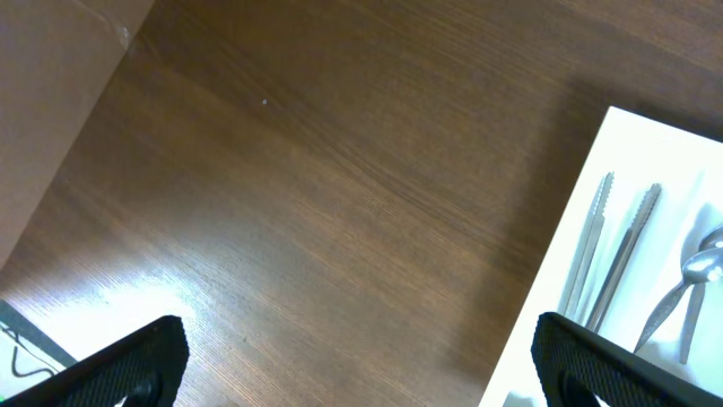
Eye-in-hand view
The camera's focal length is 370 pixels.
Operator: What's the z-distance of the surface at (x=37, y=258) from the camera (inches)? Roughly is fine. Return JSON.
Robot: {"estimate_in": 19}
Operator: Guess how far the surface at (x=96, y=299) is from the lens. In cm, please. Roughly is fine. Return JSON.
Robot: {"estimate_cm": 46}
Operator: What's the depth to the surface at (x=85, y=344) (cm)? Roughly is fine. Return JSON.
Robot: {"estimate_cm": 46}
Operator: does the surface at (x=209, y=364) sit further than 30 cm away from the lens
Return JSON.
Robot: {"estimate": true}
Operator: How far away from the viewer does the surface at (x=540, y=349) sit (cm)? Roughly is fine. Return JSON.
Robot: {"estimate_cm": 9}
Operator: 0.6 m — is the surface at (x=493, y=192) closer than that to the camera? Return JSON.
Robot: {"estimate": true}
